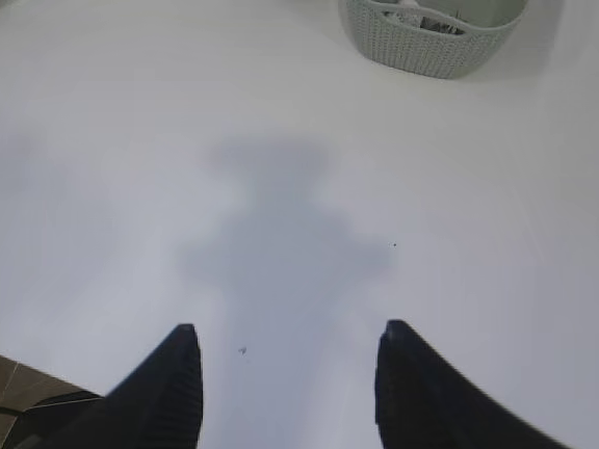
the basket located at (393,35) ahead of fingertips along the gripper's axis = 14.1 in.
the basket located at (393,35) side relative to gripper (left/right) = Right.
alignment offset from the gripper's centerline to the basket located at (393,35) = 3.9 in right, then 1.7 in up.
